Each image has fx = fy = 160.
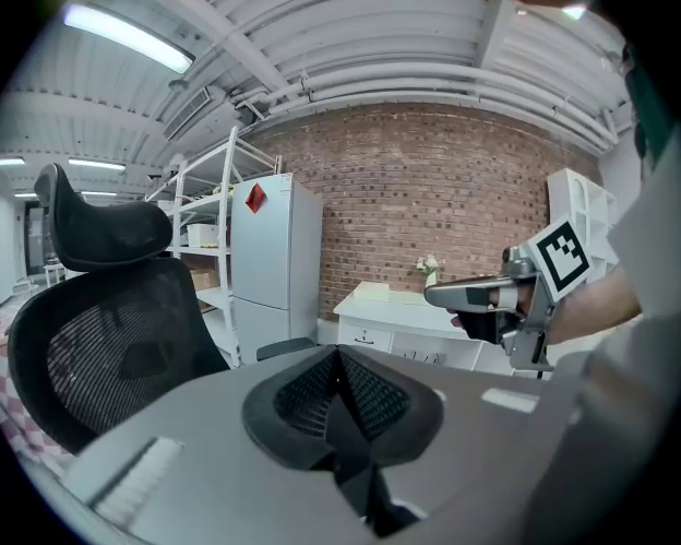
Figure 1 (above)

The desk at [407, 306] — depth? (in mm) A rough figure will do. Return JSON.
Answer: {"answer_mm": 1056}
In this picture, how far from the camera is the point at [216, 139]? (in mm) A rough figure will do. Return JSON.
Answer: {"answer_mm": 1587}
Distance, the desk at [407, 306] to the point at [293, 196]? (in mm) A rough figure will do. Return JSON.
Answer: {"answer_mm": 1024}
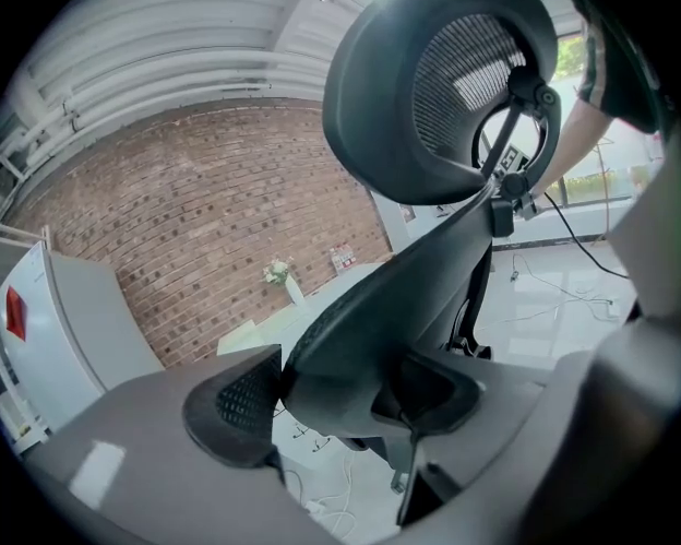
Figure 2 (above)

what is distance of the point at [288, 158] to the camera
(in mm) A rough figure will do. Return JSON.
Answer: {"answer_mm": 1153}
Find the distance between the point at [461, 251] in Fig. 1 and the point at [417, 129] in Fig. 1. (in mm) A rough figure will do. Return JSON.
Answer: {"answer_mm": 1157}
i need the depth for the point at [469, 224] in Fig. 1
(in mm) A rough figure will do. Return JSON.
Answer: {"answer_mm": 1124}
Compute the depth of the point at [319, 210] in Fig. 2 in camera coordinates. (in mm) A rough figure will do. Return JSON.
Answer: {"answer_mm": 1315}
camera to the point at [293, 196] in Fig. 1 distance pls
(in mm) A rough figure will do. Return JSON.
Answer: {"answer_mm": 925}
